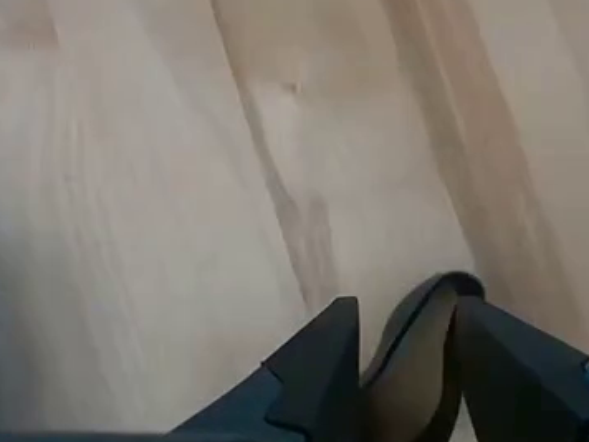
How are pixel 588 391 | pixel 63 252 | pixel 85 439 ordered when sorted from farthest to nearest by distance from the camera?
1. pixel 63 252
2. pixel 588 391
3. pixel 85 439

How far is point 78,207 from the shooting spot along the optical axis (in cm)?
16.2

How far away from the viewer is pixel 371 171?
0.151 meters

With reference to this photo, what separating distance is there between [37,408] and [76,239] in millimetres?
47

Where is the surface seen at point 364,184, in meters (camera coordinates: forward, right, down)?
(0.150, 0.020, -0.010)

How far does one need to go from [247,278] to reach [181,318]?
0.021 m

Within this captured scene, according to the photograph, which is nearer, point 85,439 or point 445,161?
point 85,439

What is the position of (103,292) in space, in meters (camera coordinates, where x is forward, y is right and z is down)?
(0.156, -0.053, 0.020)

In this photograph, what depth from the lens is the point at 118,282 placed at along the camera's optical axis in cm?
15.6

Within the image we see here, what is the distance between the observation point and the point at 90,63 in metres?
0.169

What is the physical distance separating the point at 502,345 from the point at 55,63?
15.3 cm

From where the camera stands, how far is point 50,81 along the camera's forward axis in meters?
0.170

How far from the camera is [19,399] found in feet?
0.509

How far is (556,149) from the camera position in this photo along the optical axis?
14.3 centimetres

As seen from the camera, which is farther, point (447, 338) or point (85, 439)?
point (447, 338)

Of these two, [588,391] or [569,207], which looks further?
[569,207]

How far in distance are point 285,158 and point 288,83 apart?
22 millimetres

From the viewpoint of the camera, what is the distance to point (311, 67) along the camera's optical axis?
0.158 meters

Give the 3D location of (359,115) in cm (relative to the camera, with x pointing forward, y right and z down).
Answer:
(15.4, 1.9, -3.0)

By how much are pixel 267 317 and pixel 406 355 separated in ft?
0.128

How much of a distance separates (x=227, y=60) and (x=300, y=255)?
6.2 cm

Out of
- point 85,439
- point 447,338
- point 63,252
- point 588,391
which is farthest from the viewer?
point 63,252

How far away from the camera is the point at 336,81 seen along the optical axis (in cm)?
15.6
